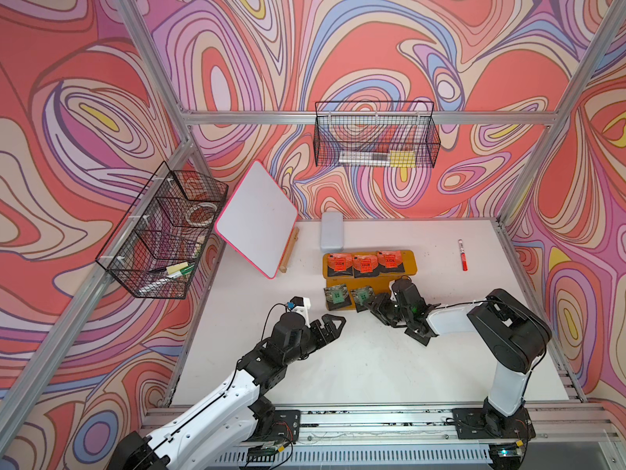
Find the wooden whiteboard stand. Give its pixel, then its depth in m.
(290, 252), 1.054 m
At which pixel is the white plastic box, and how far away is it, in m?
(332, 222), 1.193 m
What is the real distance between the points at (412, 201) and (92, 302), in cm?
104.1
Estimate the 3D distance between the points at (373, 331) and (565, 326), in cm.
60.8
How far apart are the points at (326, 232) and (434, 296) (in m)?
0.484
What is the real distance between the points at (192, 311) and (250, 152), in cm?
59.5
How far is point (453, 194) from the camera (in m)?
1.172
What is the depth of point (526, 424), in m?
0.745
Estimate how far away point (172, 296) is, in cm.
69.7
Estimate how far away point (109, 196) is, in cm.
65.9
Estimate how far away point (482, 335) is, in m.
0.528
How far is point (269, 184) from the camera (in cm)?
108.3
